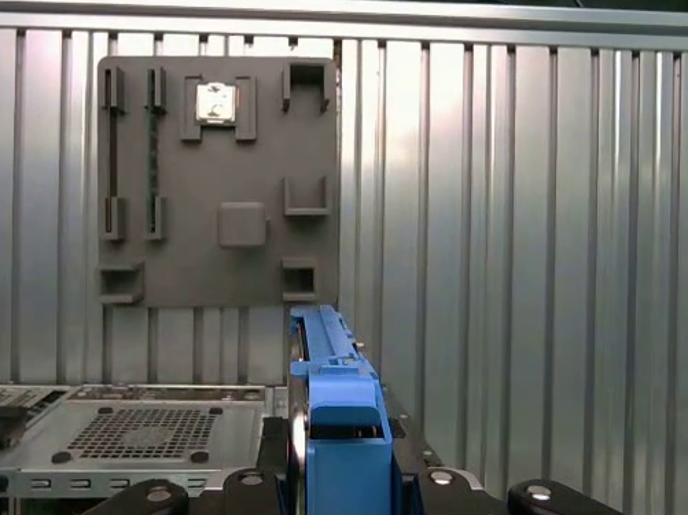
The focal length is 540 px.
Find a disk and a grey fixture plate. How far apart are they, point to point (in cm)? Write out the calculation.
Disk: at (337, 420), depth ≈ 13.0 cm
Grey fixture plate: at (220, 181), depth ≈ 47.3 cm
Difference across the image ≈ 12.1 cm
Depth difference = 47.3 − 13.0 = 34.3 cm
Distance = √(difference across the image² + depth difference²) = √(12.1² + 34.3²) = 36.4 cm
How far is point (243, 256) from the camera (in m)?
0.475
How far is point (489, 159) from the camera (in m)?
0.496
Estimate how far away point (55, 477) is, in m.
0.303
